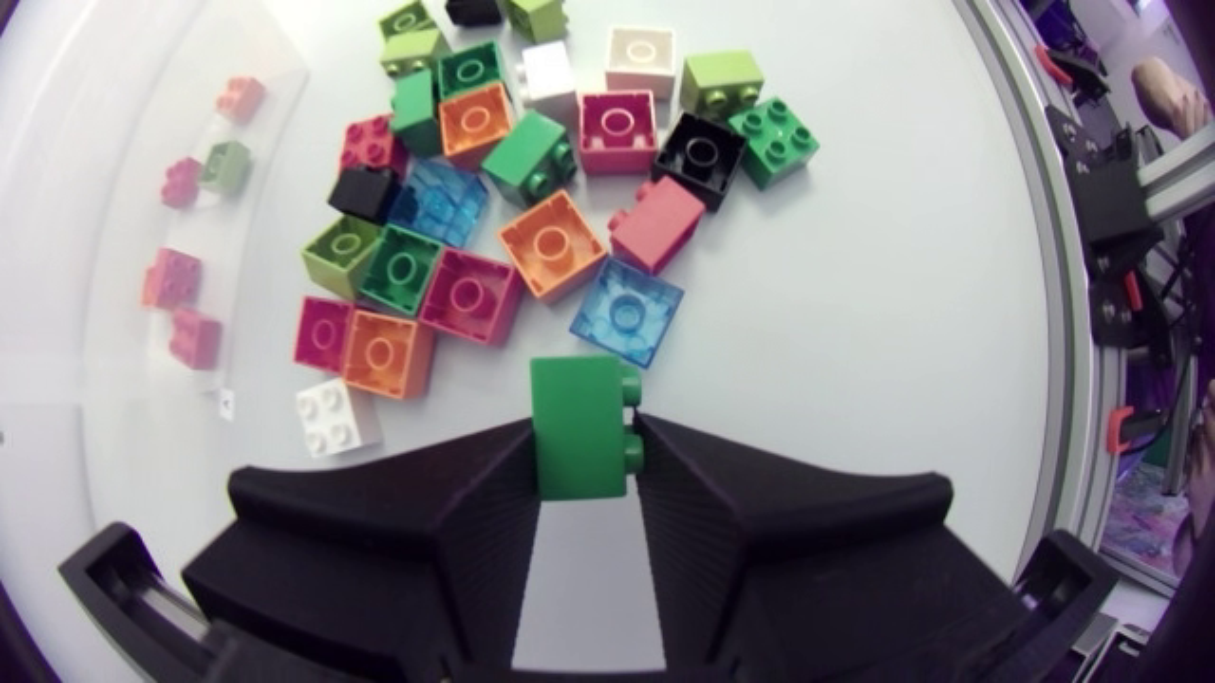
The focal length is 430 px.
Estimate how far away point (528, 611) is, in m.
0.16
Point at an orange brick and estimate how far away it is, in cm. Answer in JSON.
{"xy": [390, 344], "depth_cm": 15.9}
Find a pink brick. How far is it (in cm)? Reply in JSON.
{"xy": [652, 228], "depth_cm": 14.9}
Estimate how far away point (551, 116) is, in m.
0.17
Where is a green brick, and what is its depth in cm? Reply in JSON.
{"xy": [583, 386], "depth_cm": 9.1}
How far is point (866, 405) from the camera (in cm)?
16.0
